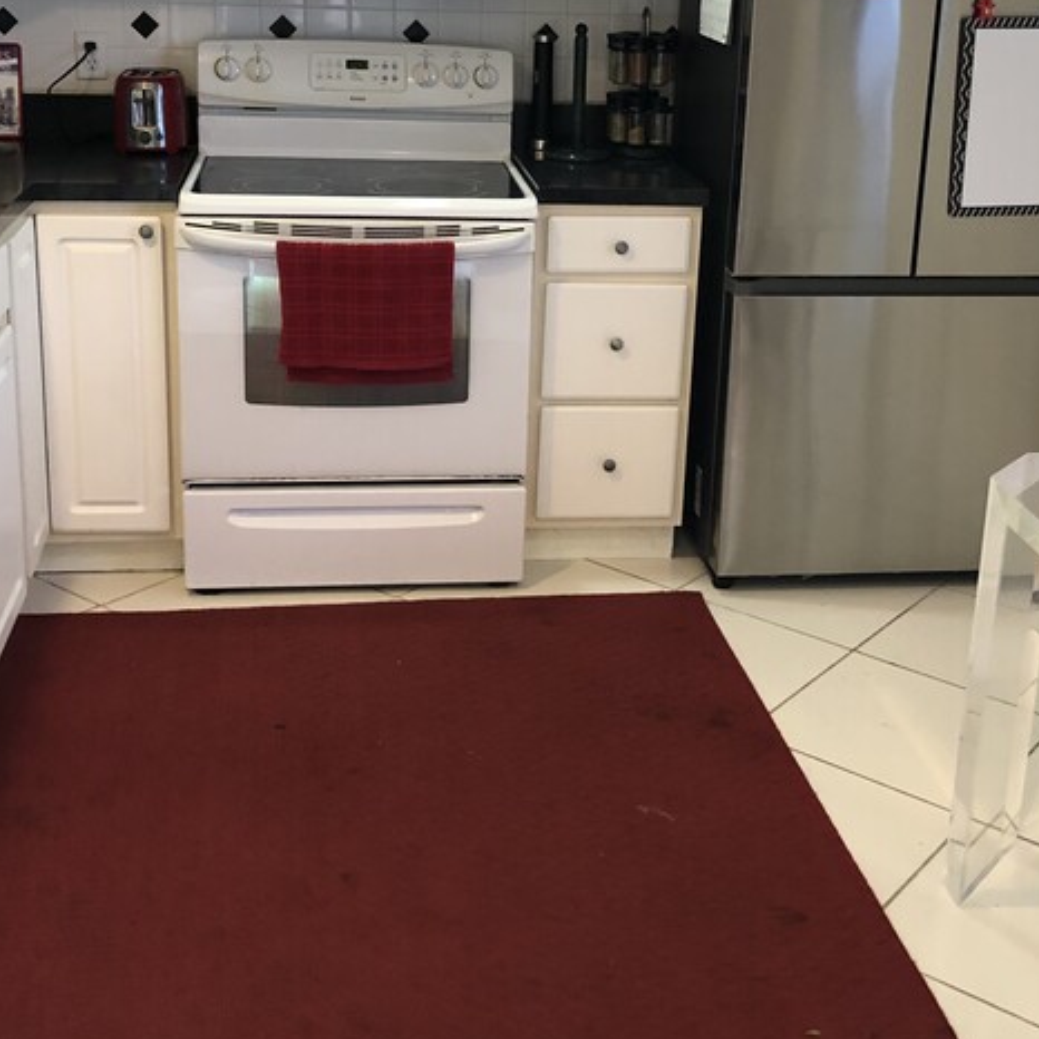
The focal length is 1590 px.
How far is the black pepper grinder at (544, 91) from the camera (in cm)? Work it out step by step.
Opposite edges: (546, 24), (539, 159)
True size ≈ 33.2 cm
Size in the image = √((546 − 539)² + (159 − 24)²) = 135 px
Depth = focal length × true size ÷ size in the image = 1590 × 33.2 ÷ 135 = 391.0 cm
